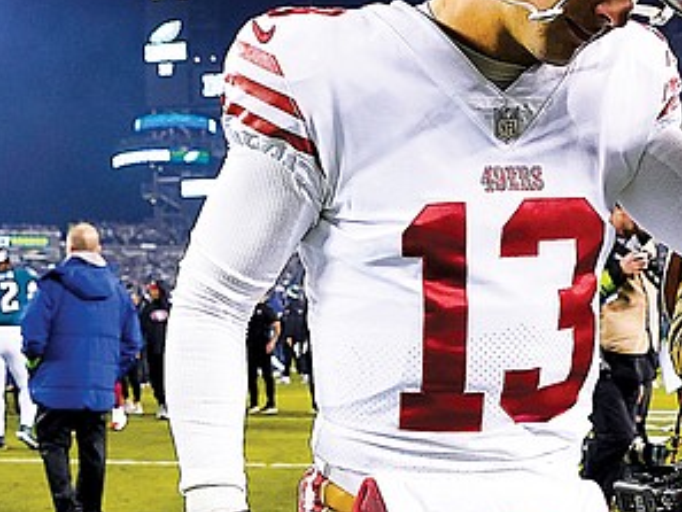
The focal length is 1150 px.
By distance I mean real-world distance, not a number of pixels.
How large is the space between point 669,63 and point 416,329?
72 cm

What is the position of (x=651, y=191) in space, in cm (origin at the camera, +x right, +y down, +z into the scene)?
(56, -12, 202)

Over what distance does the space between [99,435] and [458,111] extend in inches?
244

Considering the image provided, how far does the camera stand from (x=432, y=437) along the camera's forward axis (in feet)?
5.77

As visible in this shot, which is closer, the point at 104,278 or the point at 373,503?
the point at 373,503

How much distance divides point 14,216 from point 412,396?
81.9 meters

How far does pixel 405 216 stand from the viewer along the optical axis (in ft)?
5.75

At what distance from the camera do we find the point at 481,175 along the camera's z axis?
1.78 metres

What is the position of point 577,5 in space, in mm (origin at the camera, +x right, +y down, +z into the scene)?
(348, -368, 1651)

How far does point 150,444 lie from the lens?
12617 mm

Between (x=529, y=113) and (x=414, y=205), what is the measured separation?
25cm

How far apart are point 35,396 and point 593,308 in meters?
6.15

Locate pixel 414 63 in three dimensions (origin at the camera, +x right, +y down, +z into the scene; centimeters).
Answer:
(12, -30, 180)

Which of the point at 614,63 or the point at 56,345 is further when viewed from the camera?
the point at 56,345

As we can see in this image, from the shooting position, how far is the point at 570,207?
1.83 m

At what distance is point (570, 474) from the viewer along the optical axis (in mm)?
1858

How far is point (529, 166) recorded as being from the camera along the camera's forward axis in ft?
5.94

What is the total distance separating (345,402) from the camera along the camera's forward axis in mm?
1816

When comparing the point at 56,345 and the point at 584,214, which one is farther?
the point at 56,345

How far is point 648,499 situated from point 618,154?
154cm

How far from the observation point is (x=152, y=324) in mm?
17854
